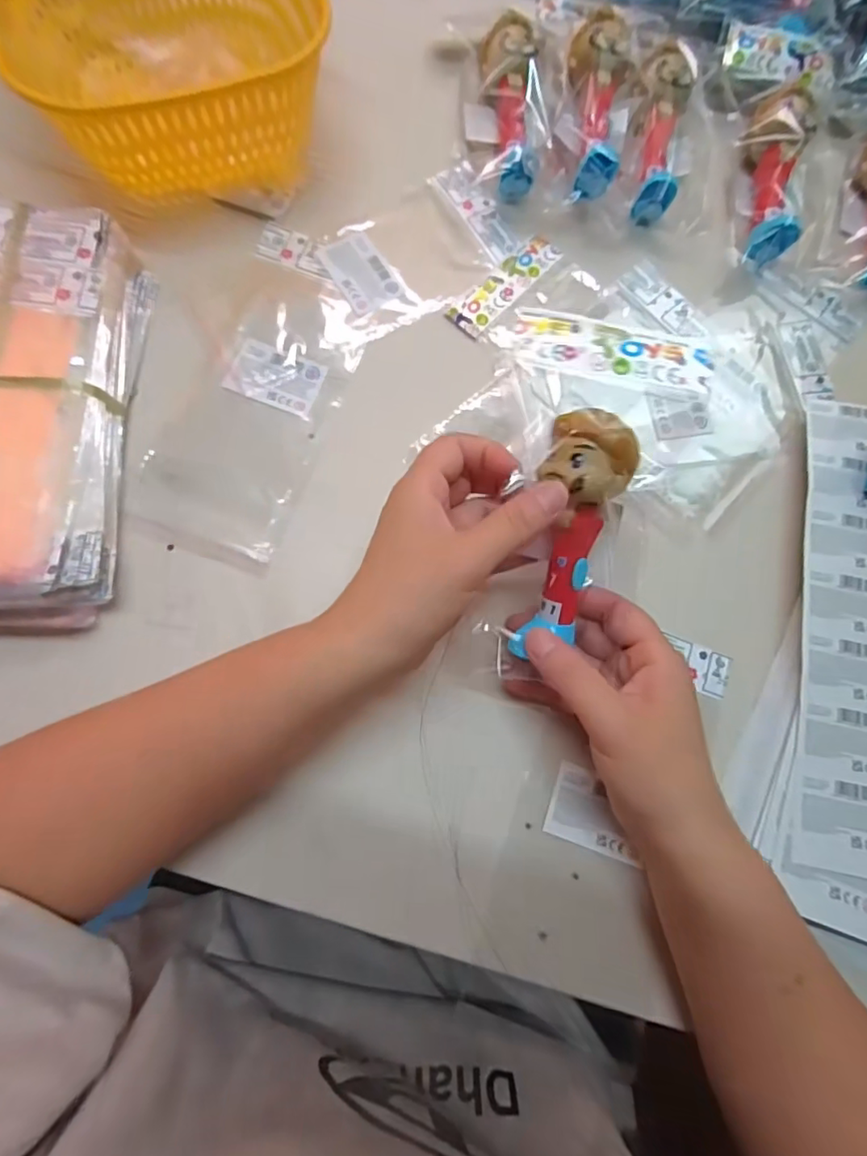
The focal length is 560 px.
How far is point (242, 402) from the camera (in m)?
0.360
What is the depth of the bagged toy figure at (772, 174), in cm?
40.7
